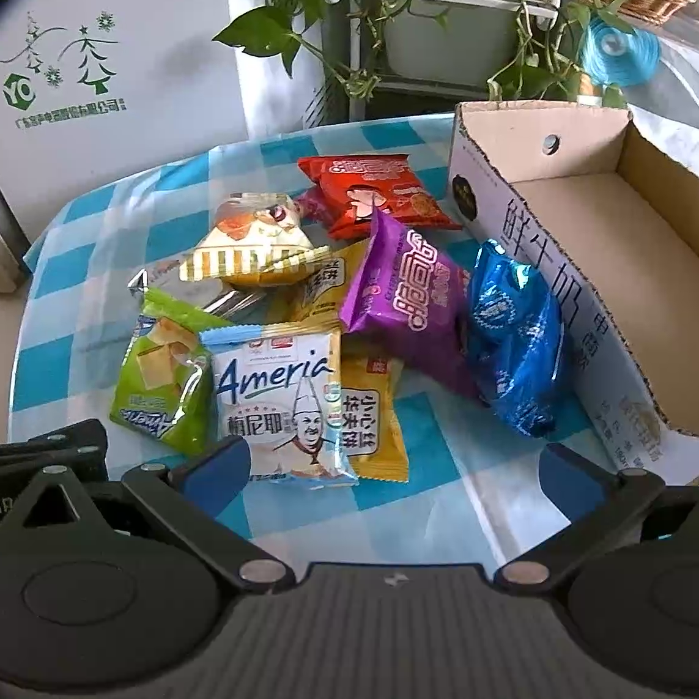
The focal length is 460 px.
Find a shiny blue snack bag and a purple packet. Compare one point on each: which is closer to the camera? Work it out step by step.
Shiny blue snack bag: at (516, 330), depth ≈ 20.0 cm
Purple packet: at (407, 294), depth ≈ 23.6 cm
Comparison: 20.0 < 23.6
Answer: shiny blue snack bag
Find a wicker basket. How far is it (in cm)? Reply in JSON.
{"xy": [652, 2], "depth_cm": 39.8}
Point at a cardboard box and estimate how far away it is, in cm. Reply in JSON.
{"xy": [696, 352], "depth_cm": 27.3}
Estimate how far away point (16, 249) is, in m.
0.64
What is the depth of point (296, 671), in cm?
3.7
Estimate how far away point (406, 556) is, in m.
0.20
